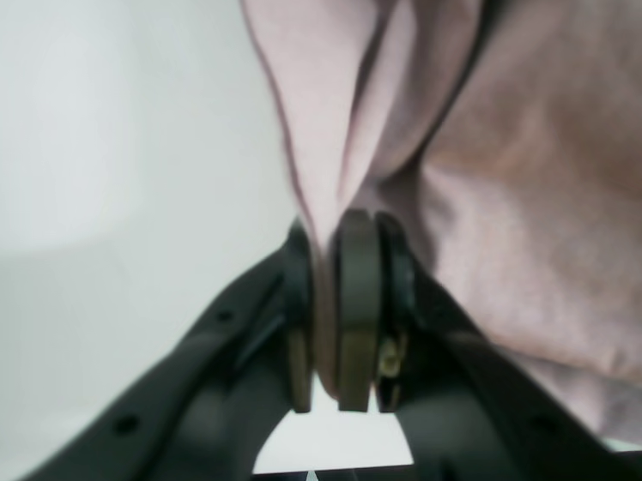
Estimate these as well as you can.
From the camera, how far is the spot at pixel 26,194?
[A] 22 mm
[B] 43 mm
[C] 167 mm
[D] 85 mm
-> [C] 167 mm
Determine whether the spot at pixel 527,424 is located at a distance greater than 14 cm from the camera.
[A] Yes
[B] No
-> [B] No
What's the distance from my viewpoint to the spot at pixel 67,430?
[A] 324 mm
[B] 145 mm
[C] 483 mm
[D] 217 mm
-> [D] 217 mm
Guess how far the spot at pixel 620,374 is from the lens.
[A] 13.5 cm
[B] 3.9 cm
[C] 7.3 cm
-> [A] 13.5 cm
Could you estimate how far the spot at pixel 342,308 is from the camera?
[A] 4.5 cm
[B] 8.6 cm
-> [B] 8.6 cm
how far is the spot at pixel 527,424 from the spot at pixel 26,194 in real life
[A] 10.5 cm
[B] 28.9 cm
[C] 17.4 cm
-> [C] 17.4 cm
